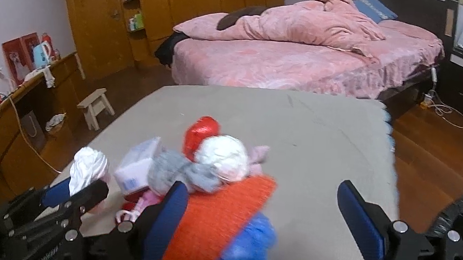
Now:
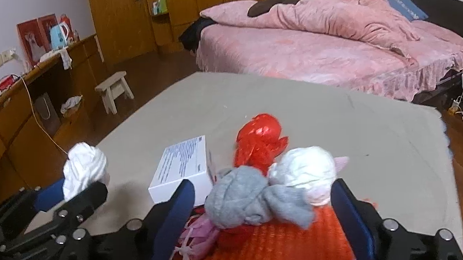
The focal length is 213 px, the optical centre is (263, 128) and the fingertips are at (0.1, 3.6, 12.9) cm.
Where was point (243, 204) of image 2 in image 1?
[168, 175]
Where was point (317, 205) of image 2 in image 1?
[228, 180]
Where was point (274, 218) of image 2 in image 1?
[193, 187]
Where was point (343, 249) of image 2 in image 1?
[240, 209]
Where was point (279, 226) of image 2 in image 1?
[198, 195]
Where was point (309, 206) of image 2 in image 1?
[216, 177]
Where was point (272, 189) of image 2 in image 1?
[191, 166]
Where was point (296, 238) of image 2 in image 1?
[208, 202]
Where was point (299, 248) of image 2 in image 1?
[209, 210]
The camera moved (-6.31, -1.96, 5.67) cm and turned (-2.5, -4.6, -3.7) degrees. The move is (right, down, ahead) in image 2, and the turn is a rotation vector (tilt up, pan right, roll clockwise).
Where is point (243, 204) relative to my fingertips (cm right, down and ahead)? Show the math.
Match in image 1: (168, 175)
Lens distortion: too large to triangulate
Depth by eye ≈ 13.4 cm
Right of the camera ≈ -1.3 cm
Down from the camera ≈ 5.0 cm
From the fingertips = (right, down, depth) − fingertips = (-1.3, 5.0, 13.4) − (0.1, 3.6, 12.9) = (-1.4, 1.4, 0.5) cm
Between the fingers? maybe
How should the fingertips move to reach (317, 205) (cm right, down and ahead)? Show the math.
Match in image 1: (228, 180)
Lens distortion: too large to triangulate
Depth by eye ≈ 15.3 cm
Right of the camera ≈ 4.2 cm
Down from the camera ≈ 6.0 cm
From the fingertips = (right, down, depth) − fingertips = (4.2, 6.0, 15.3) − (0.1, 3.6, 12.9) = (4.1, 2.4, 2.4) cm
Between the fingers? no
